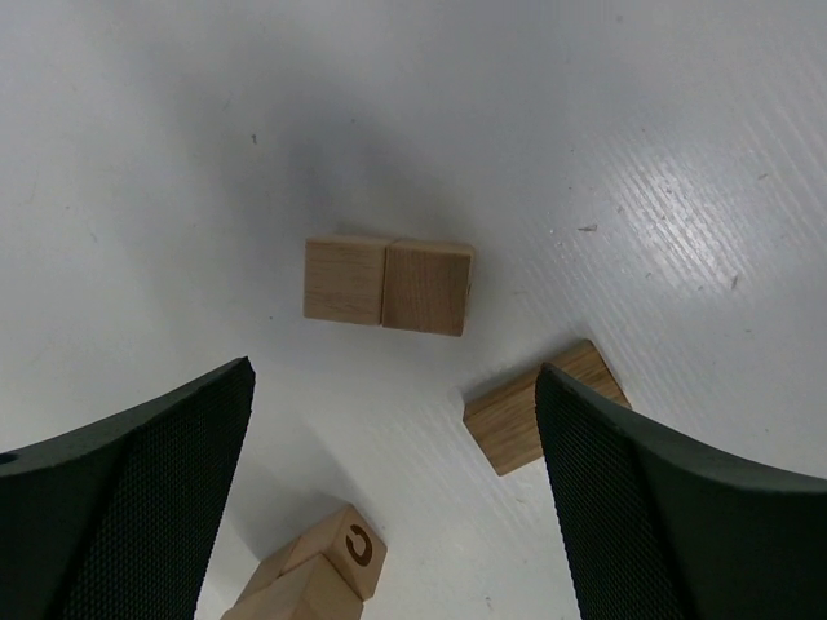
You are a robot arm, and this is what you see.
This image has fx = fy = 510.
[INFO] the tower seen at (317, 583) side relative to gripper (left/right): left
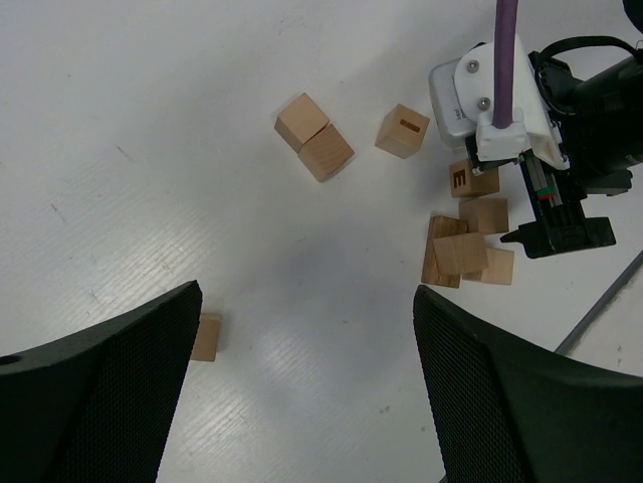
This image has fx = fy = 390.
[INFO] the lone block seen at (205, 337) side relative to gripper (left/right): left
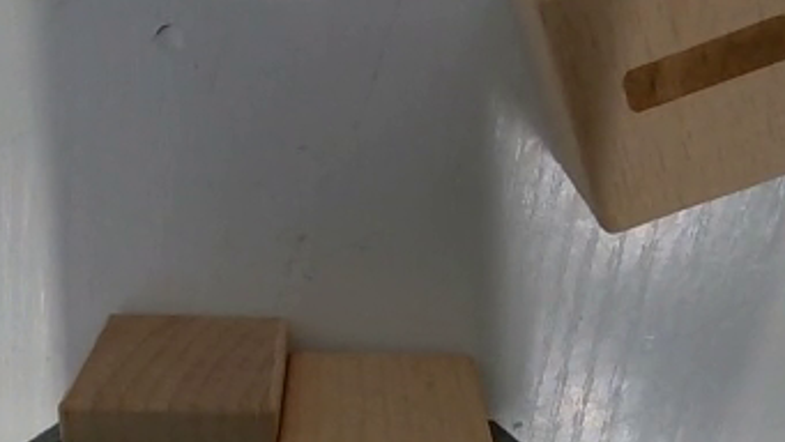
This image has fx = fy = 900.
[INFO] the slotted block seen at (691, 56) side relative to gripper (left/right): right
